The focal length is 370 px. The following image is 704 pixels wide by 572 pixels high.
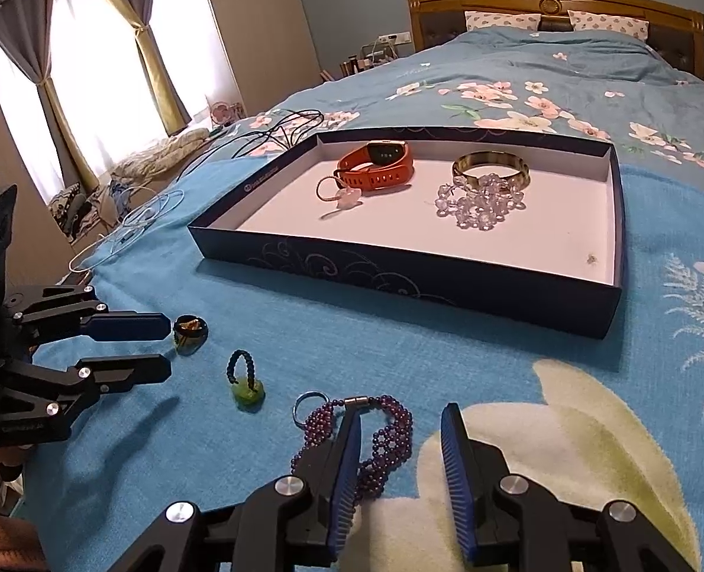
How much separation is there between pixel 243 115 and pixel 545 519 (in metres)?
2.760

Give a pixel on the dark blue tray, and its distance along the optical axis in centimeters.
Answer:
[397, 275], 18.2 centimeters

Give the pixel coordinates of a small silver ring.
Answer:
[309,402]

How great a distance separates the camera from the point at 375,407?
146 mm

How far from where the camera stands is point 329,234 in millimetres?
260

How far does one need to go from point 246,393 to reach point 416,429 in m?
0.081

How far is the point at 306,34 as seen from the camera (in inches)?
95.65

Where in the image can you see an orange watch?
(377,162)

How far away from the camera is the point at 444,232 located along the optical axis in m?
0.225

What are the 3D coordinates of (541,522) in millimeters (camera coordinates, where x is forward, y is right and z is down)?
(55, 38, 48)

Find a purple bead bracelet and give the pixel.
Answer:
[391,440]

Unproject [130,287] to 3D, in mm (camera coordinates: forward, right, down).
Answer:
(303, -214, -5)

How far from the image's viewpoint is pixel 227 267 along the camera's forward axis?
0.269 m

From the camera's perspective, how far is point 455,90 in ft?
2.119

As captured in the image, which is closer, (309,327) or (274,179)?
(309,327)

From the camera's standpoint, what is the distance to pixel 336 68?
2.606 m

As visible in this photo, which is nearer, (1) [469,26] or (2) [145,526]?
(2) [145,526]

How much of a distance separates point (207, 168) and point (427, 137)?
1.213 feet

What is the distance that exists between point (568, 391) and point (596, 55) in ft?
5.760

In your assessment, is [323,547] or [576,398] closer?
[323,547]

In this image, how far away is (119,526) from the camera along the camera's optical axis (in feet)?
0.417

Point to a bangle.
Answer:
[492, 158]
